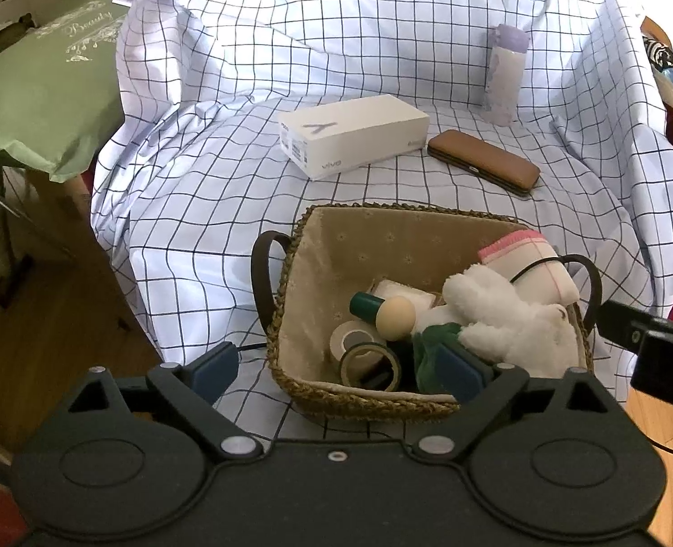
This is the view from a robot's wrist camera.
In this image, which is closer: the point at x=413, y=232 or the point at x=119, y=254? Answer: The point at x=413, y=232
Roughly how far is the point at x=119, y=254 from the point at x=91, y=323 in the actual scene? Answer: 33.6 in
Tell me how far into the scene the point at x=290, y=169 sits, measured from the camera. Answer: 15.4 in
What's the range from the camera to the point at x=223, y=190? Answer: 14.8 in
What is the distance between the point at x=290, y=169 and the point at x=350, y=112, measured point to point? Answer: 4.2 in
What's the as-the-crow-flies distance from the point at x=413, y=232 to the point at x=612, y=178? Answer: 13.4 in
